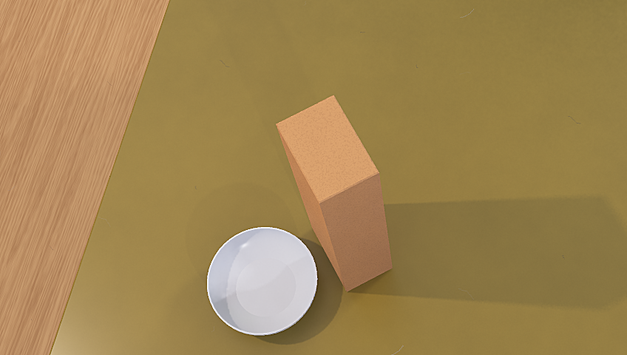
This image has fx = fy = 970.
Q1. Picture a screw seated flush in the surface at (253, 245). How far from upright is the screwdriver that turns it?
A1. ~38°

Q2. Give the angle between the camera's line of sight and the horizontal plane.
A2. ~67°

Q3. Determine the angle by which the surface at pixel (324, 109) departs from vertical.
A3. ~90°

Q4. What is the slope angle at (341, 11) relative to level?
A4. ~0°

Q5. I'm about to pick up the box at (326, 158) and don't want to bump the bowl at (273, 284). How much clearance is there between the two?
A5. ~0.4 in

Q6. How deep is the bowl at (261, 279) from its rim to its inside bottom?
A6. ~0.8 in

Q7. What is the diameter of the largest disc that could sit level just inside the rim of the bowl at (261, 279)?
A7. ~3.3 in

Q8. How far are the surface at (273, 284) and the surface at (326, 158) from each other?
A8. ~7.9 in

